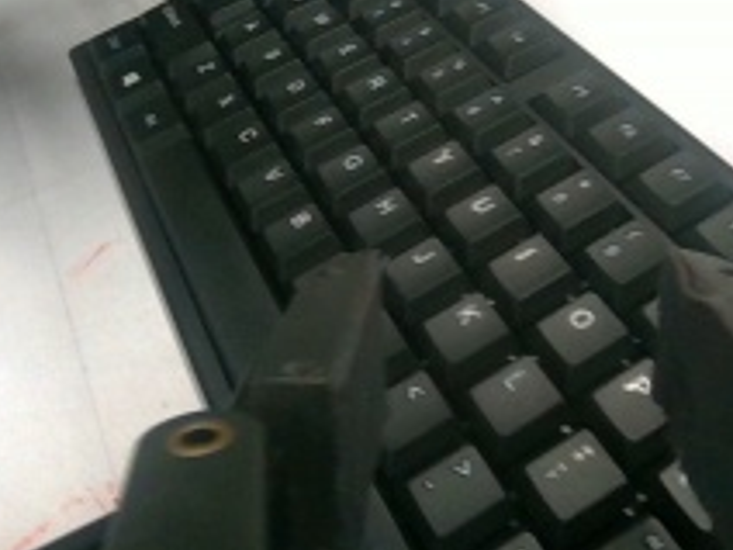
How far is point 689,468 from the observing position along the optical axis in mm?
86

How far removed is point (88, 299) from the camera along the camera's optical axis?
8.36 inches

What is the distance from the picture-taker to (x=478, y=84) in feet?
0.65

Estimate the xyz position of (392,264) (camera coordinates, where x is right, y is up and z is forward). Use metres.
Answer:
(0.006, 0.002, 0.168)

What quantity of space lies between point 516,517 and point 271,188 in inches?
4.04

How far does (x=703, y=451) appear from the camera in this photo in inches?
3.25

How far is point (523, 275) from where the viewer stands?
0.16 metres

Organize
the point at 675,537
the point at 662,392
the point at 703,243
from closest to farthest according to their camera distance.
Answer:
the point at 662,392, the point at 675,537, the point at 703,243

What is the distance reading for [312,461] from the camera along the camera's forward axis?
7.5 centimetres

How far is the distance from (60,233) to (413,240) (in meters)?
0.12

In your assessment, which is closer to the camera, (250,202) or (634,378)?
(634,378)

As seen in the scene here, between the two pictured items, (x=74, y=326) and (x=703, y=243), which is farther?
(x=74, y=326)

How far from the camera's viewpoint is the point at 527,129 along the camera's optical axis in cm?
18.6

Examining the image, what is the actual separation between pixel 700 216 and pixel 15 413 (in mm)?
169

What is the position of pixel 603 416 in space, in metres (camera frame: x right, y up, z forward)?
(0.044, -0.026, 0.135)

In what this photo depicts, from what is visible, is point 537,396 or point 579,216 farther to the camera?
point 579,216

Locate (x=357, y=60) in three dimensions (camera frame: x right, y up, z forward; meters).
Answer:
(-0.002, 0.061, 0.215)

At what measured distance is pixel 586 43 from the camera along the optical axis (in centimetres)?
22.8

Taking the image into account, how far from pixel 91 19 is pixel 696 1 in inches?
8.69

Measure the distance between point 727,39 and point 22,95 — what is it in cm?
23.7

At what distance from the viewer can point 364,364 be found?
0.09 meters

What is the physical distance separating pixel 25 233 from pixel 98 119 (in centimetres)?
4.0

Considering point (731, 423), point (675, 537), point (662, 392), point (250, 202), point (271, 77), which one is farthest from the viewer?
point (271, 77)
